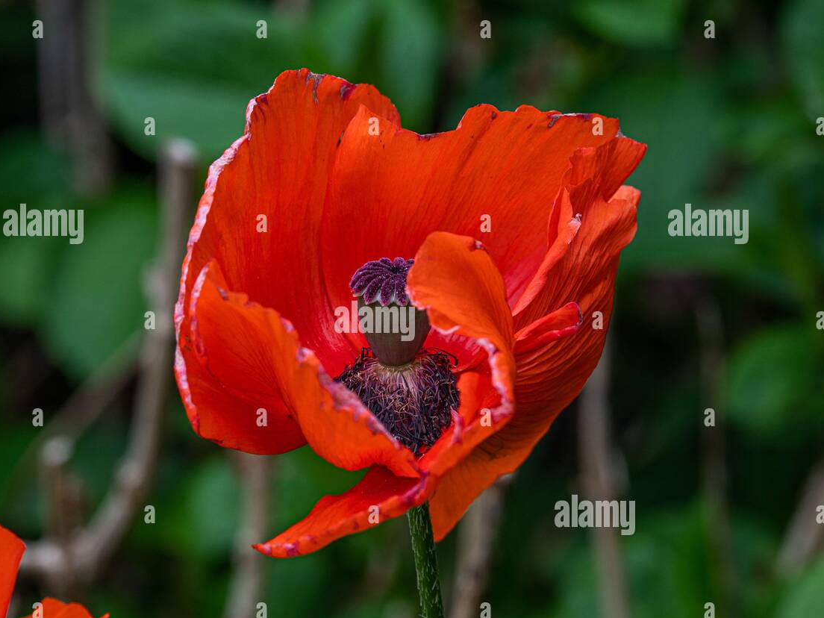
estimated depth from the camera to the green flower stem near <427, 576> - 0.354 meters
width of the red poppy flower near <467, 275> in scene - 0.115 meters
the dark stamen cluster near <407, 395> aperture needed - 0.027 meters
